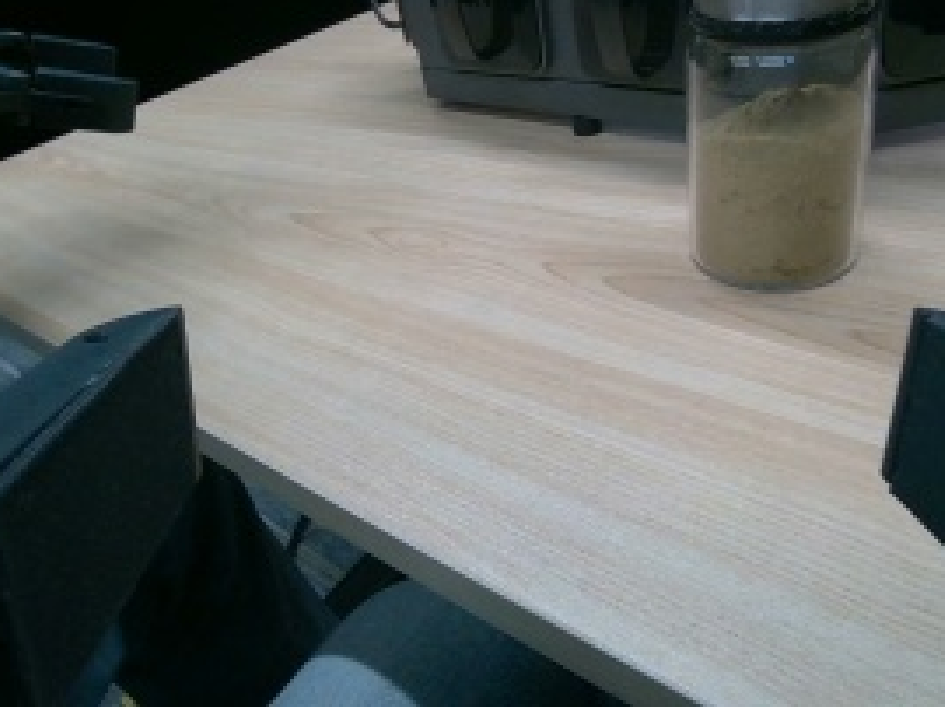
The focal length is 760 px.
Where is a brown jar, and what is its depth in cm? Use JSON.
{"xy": [782, 113], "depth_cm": 20.5}
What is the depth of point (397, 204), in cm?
34.0
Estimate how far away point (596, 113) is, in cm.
35.9
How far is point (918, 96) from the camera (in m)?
0.283
